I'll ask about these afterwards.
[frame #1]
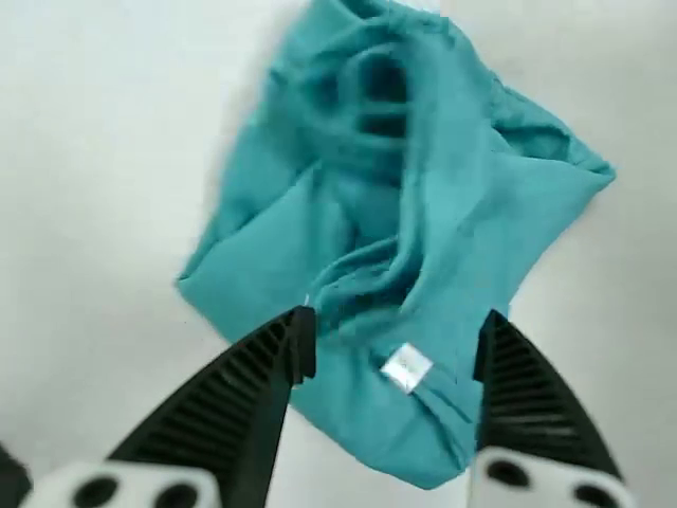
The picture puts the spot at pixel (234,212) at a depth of 9 in.
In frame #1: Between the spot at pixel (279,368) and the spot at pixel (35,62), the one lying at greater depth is the spot at pixel (35,62).
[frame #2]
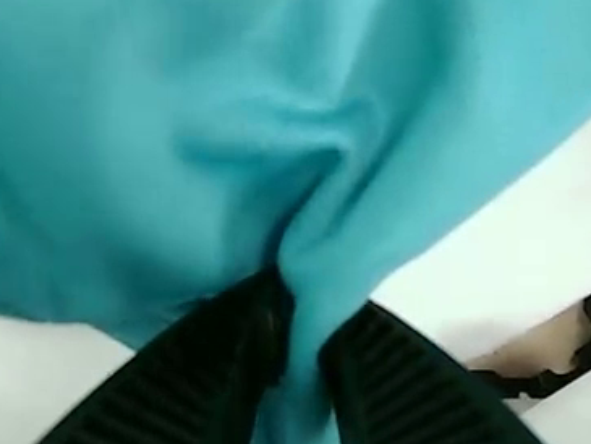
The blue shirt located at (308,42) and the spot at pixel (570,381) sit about 7 in from each other.
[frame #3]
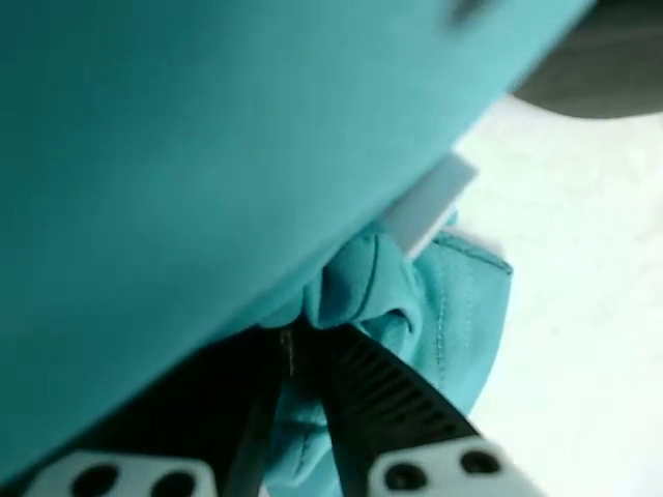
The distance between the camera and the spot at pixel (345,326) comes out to 4 in.
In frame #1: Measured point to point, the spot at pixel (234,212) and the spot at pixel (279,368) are 5 in apart.
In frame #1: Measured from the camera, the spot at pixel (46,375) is 10 in away.
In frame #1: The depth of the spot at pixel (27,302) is 10 in.
